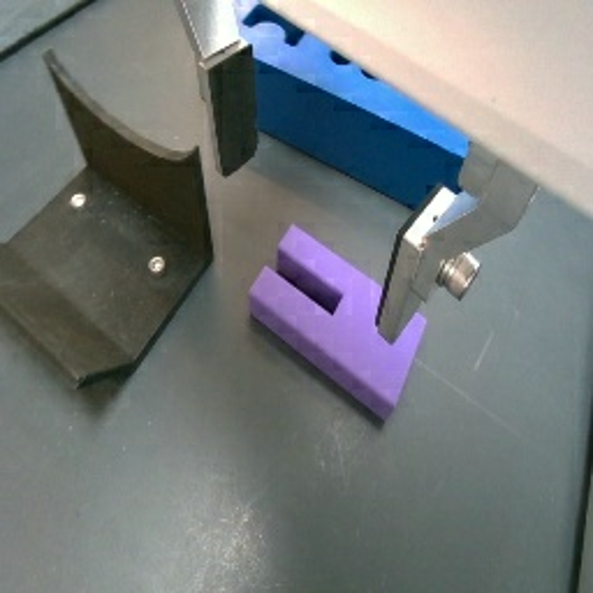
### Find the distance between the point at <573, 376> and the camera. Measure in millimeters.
237 millimeters

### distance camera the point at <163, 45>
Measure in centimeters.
35.9 centimeters

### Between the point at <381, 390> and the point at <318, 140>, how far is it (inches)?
6.5 inches

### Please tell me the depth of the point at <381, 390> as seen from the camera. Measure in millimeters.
204 millimeters

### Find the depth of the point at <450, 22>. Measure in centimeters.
6.3 centimeters

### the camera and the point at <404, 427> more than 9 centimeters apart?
Yep

